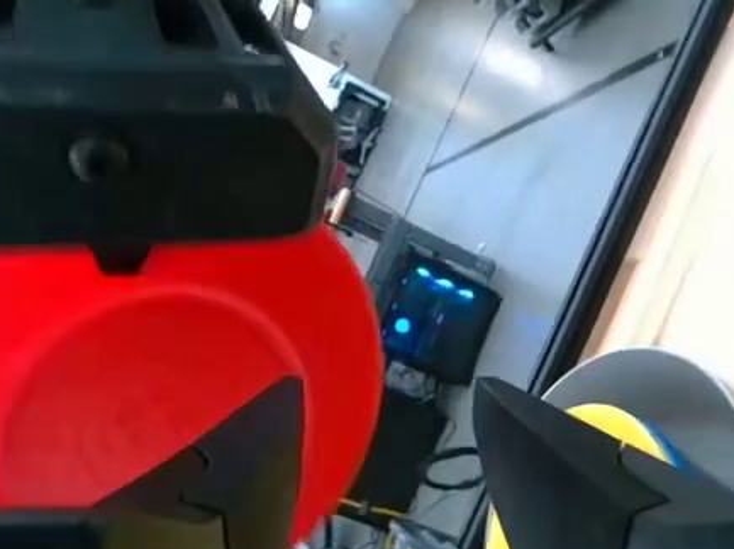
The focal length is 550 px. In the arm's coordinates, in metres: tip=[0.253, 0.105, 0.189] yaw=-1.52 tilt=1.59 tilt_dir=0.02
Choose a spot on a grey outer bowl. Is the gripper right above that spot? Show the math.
Grey outer bowl: at (719, 415)
Spot straight below the gripper: right of the image
Gap right in the image ~ 0.021 m, after correcting for the viewing angle (in raw pixels, the point is left of the landing spot)
Gap up in the image ~ 0.128 m
Image right, in the arm's axes = (cos(yaw), sin(yaw)) = (cos(-1.52), sin(-1.52)) = (0.051, -0.999)
Image up, in the arm's axes = (-sin(yaw), cos(yaw)) = (0.999, 0.051)
Move = gap right * image right + gap up * image up = 0.021 * (0.051, -0.999) + 0.128 * (0.999, 0.051) = (0.129, -0.014) m
New position = tip + move = (0.253, 0.105) + (0.129, -0.014) = (0.382, 0.091) m
Length of the move = sqrt(0.129**2 + (-0.014)**2) = 0.130 m
Lined up (within 0.02 m)? 0.130 >= 0.02, so no
